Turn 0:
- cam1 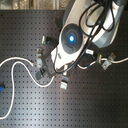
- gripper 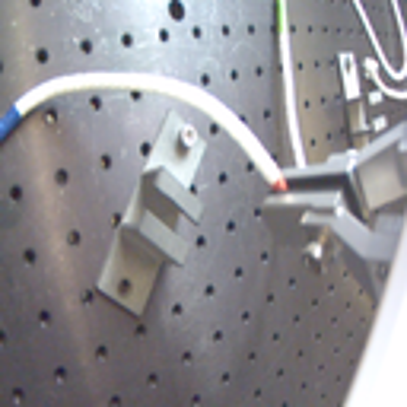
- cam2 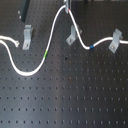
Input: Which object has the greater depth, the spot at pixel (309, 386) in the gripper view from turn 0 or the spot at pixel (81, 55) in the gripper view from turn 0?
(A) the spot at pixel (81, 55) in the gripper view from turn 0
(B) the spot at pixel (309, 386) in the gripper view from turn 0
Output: (B)
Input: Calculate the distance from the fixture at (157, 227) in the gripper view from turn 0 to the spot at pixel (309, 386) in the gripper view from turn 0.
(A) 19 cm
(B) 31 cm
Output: (A)
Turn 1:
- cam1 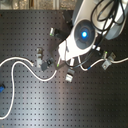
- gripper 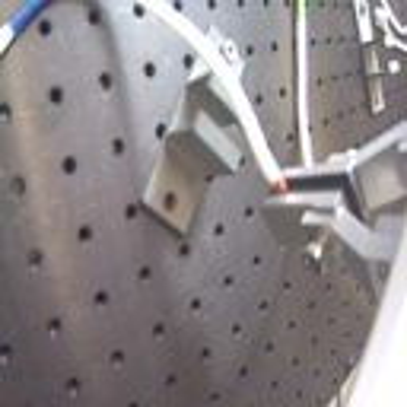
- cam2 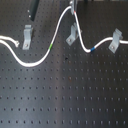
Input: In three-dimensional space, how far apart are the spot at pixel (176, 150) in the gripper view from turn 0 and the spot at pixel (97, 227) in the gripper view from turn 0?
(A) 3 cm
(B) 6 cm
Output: (B)
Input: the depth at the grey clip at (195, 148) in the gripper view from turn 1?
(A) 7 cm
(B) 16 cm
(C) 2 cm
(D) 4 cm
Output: (B)
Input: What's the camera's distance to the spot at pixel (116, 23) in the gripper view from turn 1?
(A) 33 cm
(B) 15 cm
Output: (B)
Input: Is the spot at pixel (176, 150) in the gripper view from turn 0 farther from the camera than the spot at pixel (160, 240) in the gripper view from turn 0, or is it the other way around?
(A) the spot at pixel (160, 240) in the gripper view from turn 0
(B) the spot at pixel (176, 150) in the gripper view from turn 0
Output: (B)
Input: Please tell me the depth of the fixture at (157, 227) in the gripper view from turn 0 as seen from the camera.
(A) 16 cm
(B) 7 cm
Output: (A)
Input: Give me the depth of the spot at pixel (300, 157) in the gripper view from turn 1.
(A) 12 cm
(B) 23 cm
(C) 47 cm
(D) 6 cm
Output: (B)
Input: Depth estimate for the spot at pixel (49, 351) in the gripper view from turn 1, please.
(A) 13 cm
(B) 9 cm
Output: (A)
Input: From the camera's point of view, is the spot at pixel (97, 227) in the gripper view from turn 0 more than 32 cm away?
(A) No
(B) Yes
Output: (A)
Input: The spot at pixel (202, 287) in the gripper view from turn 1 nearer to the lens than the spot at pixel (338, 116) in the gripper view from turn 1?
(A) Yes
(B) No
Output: (A)
